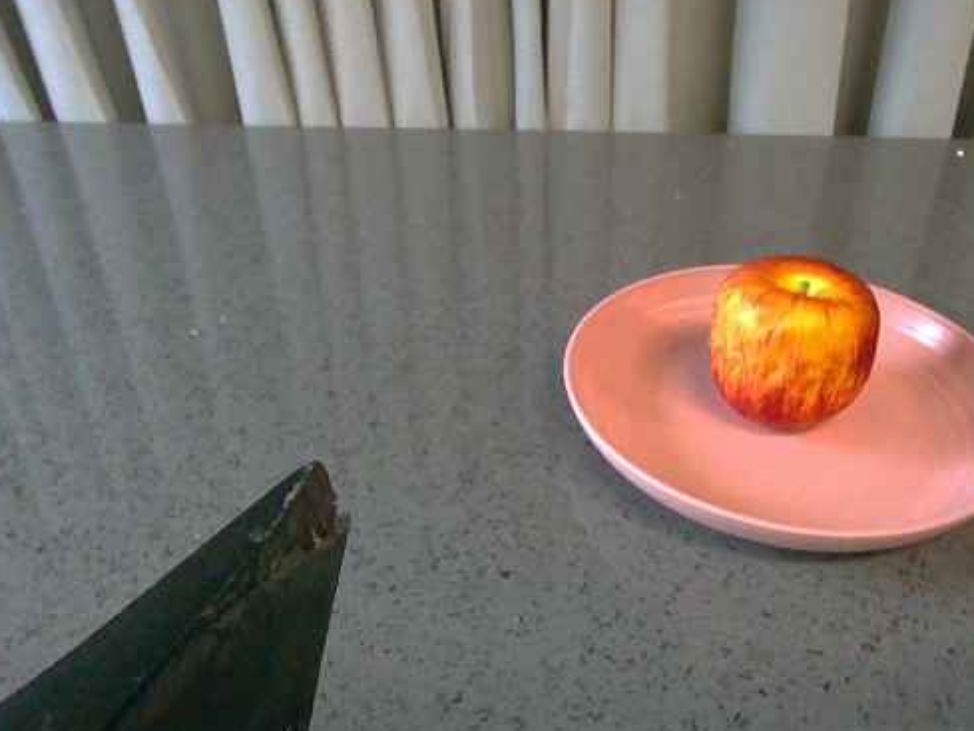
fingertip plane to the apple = 18 cm
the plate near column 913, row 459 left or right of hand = right
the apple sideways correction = 7 cm to the right
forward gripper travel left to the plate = 17 cm
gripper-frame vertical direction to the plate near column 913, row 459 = down
